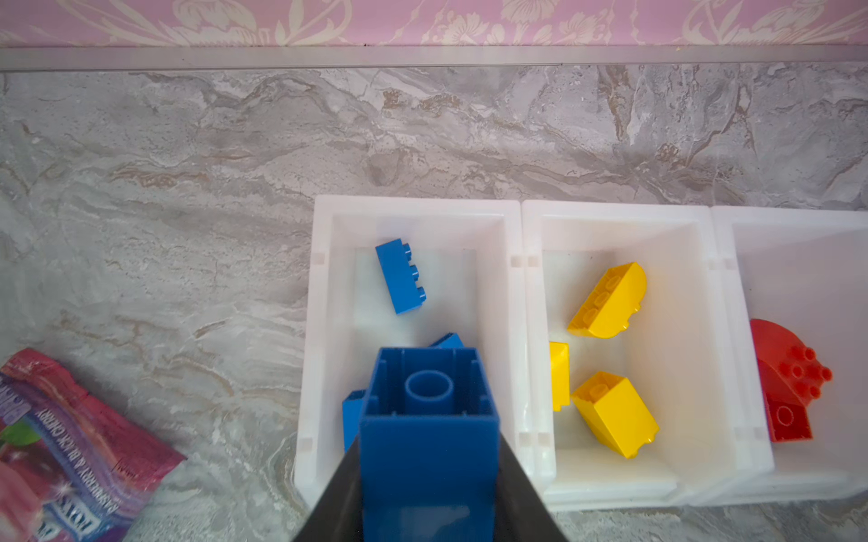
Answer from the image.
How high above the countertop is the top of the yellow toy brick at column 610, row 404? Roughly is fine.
0.03 m
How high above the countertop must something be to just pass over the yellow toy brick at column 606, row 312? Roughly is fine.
0.03 m
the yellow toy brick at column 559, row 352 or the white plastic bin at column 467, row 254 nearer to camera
the yellow toy brick
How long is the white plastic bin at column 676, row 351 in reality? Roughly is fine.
0.19 m
